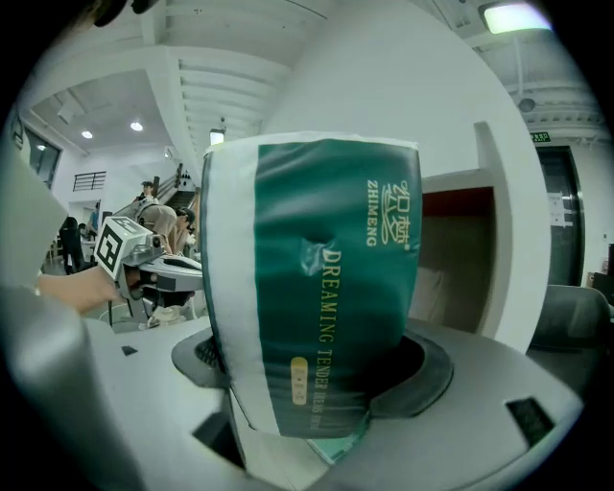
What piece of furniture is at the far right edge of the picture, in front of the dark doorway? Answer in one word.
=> Chair
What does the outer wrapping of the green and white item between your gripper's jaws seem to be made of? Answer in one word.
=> Plastic
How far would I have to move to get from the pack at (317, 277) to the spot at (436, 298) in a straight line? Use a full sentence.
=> The vector from the pack at (317, 277) to the spot at (436, 298) has a length of 9.8 inches.
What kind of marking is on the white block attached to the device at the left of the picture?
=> A black-and-white square marker
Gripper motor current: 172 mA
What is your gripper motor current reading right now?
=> 172 mA
